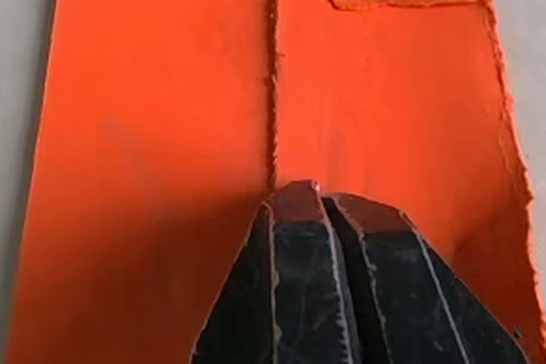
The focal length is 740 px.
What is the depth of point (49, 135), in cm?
10.9
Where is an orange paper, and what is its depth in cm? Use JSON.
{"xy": [234, 58], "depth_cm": 11.6}
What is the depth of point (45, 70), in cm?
11.4
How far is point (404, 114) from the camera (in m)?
0.115
